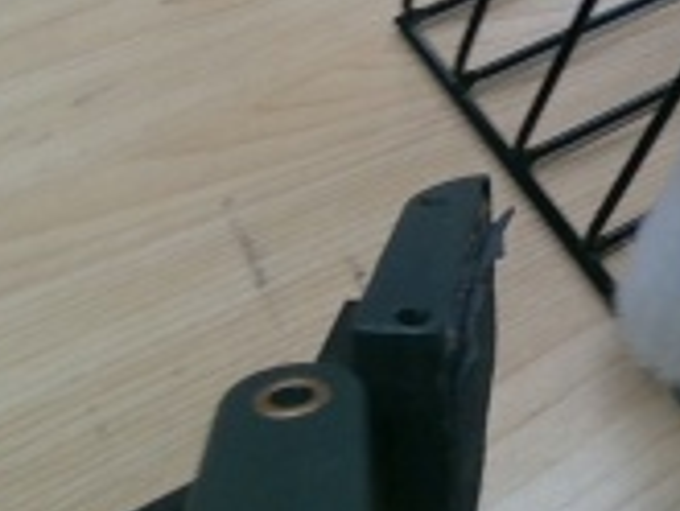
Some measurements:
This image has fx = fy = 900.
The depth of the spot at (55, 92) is 10.7 in.
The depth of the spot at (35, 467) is 8.5 in.
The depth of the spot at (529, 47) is 9.6 in.
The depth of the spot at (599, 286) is 8.1 in.
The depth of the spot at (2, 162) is 10.2 in.
